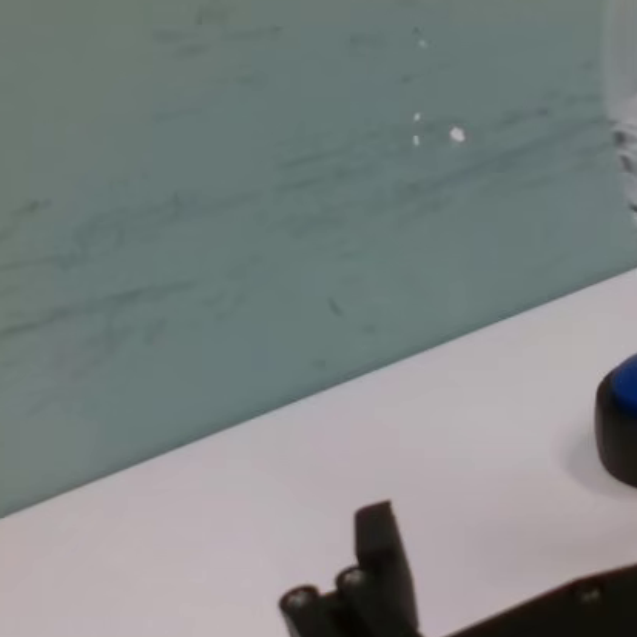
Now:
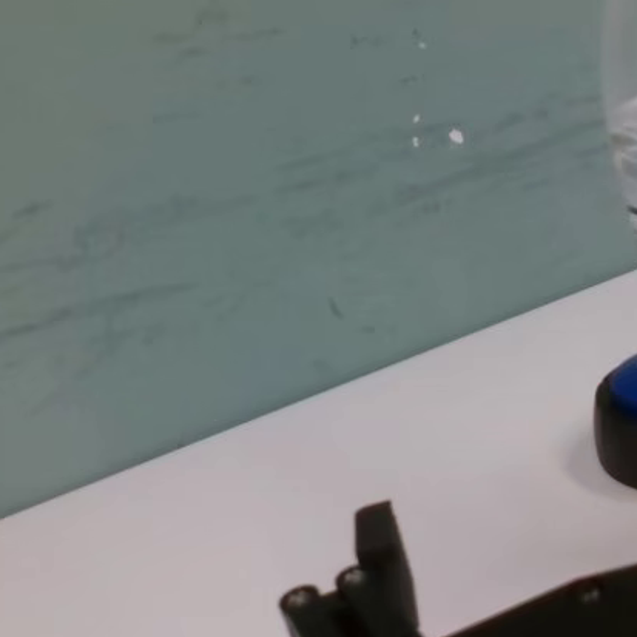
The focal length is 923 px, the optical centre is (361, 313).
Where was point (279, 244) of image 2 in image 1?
[280, 242]
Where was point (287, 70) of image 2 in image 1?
[288, 68]
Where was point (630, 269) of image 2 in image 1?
[631, 267]
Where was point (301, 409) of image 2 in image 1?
[301, 408]
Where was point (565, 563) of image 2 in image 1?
[565, 562]
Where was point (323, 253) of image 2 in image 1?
[323, 252]
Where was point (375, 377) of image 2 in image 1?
[375, 375]
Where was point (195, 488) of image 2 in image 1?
[194, 486]
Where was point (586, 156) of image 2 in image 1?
[587, 155]
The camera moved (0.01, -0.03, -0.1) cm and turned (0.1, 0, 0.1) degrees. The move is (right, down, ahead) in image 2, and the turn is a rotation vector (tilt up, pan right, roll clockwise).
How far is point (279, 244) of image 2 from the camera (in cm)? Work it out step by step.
Same point in image 1: (280, 242)
Lens distortion: small
Without the rotation = (280, 242) rotated by (-0.1, 0, -0.1) degrees = (280, 244)
Disparity in x = 280 − 279 = 1 px, too small to triangulate
Depth by eye ≈ 55.8 cm
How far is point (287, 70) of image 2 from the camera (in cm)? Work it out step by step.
Same point in image 1: (288, 68)
Lens distortion: small
Without the rotation = (288, 68) rotated by (-0.1, 0, -0.1) degrees = (288, 70)
Disparity in x = 288 − 287 = 1 px, too small to triangulate
Depth by eye ≈ 53.9 cm
